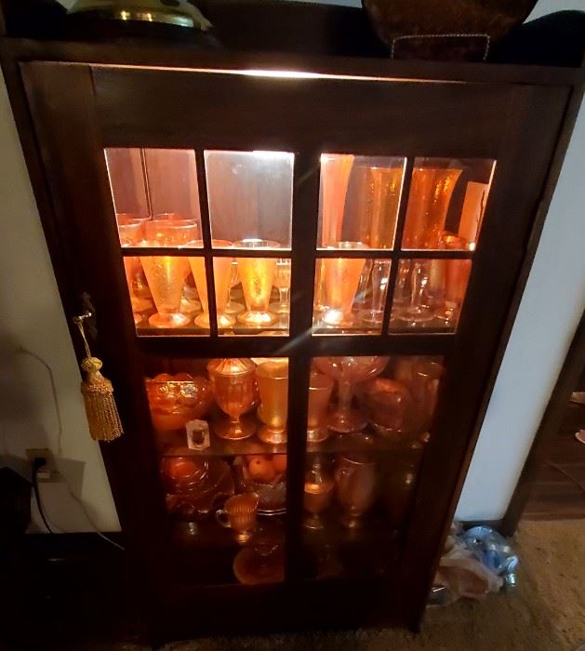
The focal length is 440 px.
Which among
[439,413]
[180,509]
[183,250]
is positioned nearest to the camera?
[183,250]

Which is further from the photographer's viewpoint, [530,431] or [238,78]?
[530,431]

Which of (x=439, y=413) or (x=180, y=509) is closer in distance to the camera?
(x=439, y=413)

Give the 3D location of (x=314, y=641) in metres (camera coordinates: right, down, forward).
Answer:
(0.06, 0.84, 1.17)

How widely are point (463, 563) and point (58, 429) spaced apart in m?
1.22

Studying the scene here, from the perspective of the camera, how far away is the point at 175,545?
102 cm

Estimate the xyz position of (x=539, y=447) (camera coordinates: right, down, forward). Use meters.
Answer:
(0.75, 0.37, 1.34)

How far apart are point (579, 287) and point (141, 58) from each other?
110 cm

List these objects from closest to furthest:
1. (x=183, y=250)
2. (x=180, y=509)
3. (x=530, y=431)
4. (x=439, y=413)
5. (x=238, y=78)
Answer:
(x=238, y=78)
(x=183, y=250)
(x=439, y=413)
(x=180, y=509)
(x=530, y=431)

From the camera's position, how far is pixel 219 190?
2.25 feet

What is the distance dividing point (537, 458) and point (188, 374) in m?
1.11

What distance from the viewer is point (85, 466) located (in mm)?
1278

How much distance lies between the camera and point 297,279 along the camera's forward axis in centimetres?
71

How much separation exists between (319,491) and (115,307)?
26.3 inches

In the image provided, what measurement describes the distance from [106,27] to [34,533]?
1.42 metres

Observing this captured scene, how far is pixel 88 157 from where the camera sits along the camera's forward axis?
597mm

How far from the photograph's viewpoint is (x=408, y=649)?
116cm

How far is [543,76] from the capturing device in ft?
1.90

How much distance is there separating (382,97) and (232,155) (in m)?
0.23

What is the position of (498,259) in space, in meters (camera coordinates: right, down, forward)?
(0.33, -0.11, 0.71)

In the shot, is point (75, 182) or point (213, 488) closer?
point (75, 182)

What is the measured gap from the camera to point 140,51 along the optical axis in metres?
0.53

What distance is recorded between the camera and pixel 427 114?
60cm
